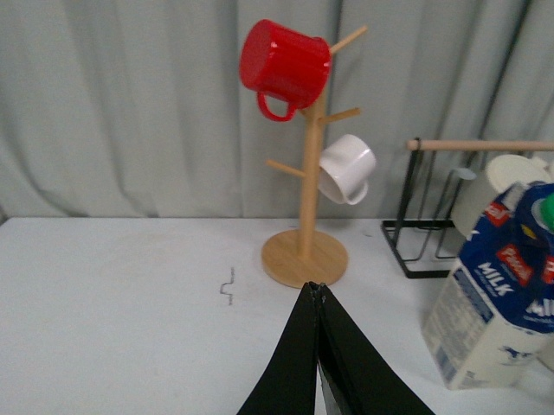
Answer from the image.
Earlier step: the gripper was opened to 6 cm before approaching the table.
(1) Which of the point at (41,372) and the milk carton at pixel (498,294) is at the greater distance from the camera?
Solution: The point at (41,372)
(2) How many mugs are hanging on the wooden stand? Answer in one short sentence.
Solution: There are two mugs on the stand.
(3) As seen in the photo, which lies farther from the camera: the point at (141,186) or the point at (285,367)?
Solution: The point at (141,186)
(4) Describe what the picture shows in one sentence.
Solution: A black gripper points at a white table holding a wooden stand with a red mug and a white mug on it, with a milk carton and a black wire rack to the right and a grey curtain behind.
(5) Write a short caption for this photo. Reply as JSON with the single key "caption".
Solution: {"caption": "A wooden mug tree and a milk carton on a white table"}
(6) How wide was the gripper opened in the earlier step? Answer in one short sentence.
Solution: The gripper was opened to 6 cm.
